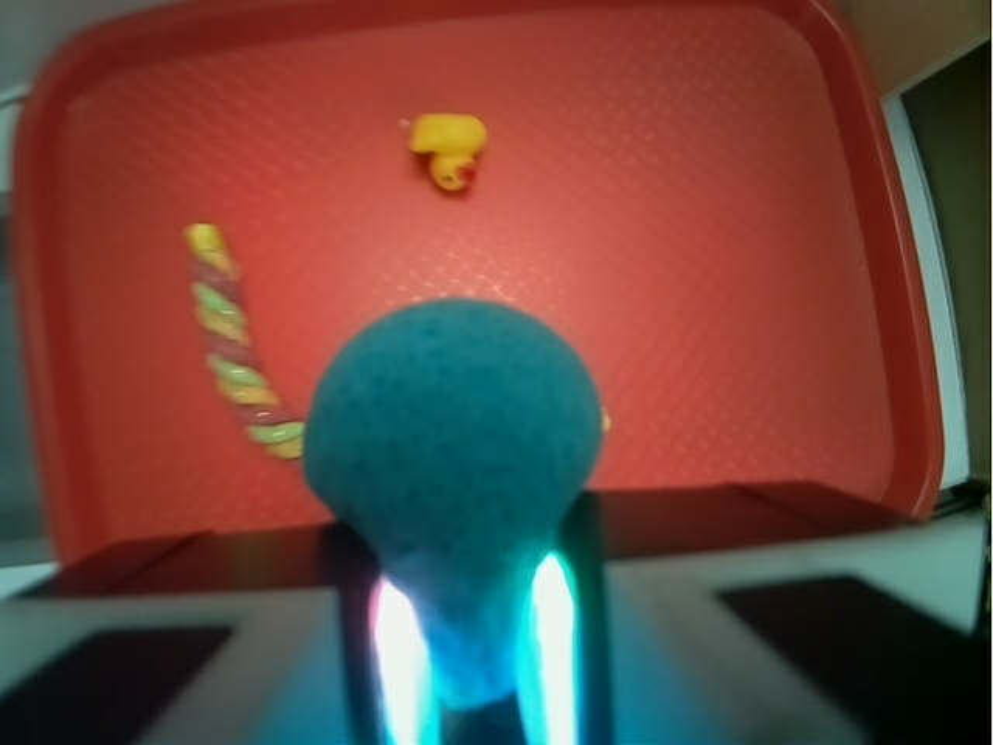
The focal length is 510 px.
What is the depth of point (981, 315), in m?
0.24
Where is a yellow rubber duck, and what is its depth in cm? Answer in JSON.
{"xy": [453, 138], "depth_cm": 20.2}
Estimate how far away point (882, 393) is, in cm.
23.7
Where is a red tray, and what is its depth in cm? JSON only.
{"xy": [685, 200], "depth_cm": 23.1}
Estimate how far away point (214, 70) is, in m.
0.22
